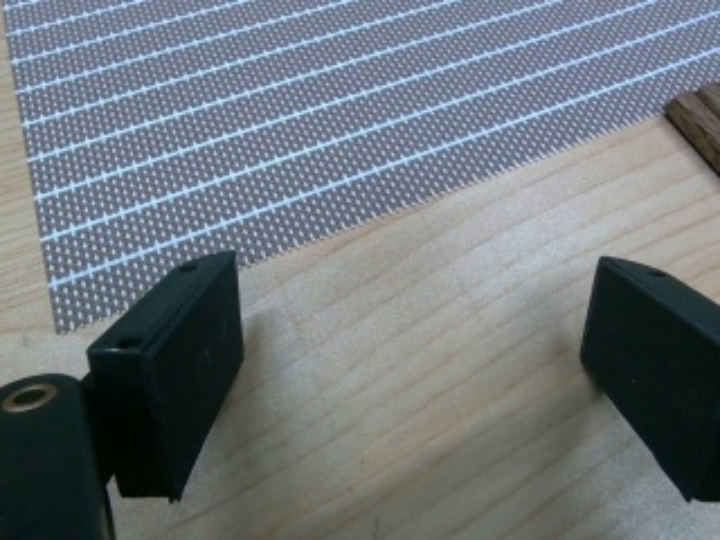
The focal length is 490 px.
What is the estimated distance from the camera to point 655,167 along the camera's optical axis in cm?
12.3

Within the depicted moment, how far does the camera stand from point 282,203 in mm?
119

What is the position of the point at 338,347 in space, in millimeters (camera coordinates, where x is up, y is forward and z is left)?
(-16, 103, 4)

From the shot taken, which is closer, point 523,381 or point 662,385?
point 662,385

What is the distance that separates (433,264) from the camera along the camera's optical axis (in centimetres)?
11.1

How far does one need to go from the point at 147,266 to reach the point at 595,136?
117mm

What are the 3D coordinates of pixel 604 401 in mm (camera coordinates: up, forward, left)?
(-27, 98, -50)

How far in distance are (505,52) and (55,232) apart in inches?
5.07

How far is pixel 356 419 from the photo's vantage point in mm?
97

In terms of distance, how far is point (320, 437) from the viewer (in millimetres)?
95

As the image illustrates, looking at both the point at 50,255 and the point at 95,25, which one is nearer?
the point at 50,255

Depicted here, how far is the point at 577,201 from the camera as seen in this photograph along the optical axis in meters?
0.12

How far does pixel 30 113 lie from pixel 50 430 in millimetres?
112

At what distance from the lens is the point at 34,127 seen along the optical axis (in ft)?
0.43

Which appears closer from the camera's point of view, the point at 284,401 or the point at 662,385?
the point at 662,385

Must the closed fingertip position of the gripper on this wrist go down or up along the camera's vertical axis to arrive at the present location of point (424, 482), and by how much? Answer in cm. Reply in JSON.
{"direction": "down", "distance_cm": 3.2}

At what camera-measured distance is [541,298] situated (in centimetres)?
10.7

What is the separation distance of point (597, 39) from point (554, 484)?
12.6 centimetres

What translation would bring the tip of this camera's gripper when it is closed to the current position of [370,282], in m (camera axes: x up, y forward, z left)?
(0.005, -0.004, 0.009)

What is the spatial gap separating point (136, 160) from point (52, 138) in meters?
0.03

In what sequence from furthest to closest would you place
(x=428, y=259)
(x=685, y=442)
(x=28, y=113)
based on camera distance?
(x=28, y=113) > (x=428, y=259) > (x=685, y=442)

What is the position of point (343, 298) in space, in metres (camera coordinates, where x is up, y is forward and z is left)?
(-0.006, 0.108, 0.004)

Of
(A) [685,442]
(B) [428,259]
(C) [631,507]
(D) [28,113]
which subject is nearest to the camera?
(A) [685,442]

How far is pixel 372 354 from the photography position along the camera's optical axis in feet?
0.34

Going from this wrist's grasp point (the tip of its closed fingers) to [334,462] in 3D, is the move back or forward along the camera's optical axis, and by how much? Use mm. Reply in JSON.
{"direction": "back", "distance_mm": 20}

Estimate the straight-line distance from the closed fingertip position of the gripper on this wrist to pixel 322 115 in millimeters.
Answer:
56

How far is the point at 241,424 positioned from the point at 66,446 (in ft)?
0.15
